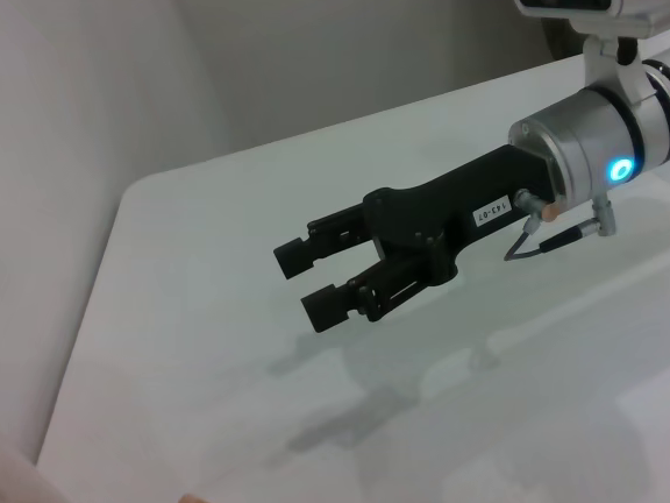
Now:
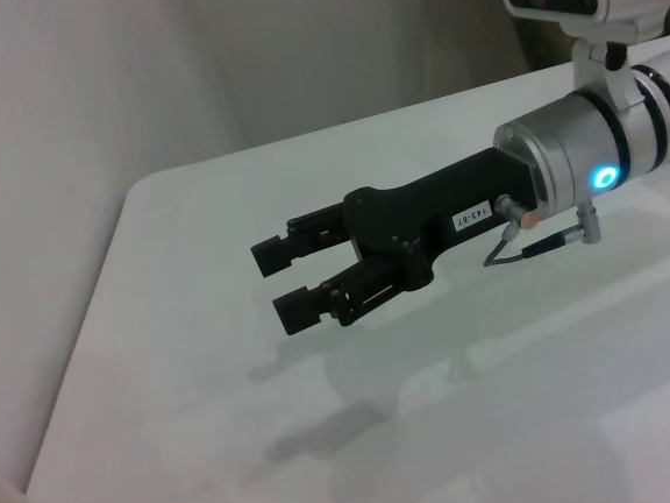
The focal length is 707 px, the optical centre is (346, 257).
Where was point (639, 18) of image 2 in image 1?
[651, 12]
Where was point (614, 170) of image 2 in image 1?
[629, 162]
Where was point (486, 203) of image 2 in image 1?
[505, 198]
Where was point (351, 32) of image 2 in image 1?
[349, 42]
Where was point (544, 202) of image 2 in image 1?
[562, 195]
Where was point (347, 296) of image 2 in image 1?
[373, 292]
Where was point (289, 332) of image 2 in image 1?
[317, 329]
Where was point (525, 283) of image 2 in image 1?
[540, 278]
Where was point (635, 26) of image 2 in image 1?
[647, 20]
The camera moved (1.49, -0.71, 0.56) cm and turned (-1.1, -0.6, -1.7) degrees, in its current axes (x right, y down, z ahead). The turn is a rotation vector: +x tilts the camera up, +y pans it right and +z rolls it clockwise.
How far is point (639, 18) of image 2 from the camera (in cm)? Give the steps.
Same point in image 1: (651, 12)
Lens distortion: small
Without the rotation = (651, 12) rotated by (1.1, 0.6, 1.7) degrees = (669, 5)
Shift in x = 669 − 639 = 30 px
Pixels from centre = 669 − 346 = 323 px
Depth = (focal length × move right − pixels from centre × move ahead) / shift = (707 × 1.49 − 323 × 0.56) / 30 = (1053.43 − 180.88) / 30 = 872.55 / 30 = 29.1 cm
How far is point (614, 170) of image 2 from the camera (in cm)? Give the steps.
Same point in image 1: (629, 162)
Lens distortion: small
Without the rotation = (629, 162) rotated by (1.1, 0.6, 1.7) degrees = (641, 156)
Shift in x = 641 − 614 = 27 px
Pixels from centre = 641 − 346 = 295 px
Depth = (focal length × move right − pixels from centre × move ahead) / shift = (707 × 1.49 − 295 × 0.56) / 27 = (1053.43 − 165.2) / 27 = 888.23 / 27 = 32.9 cm
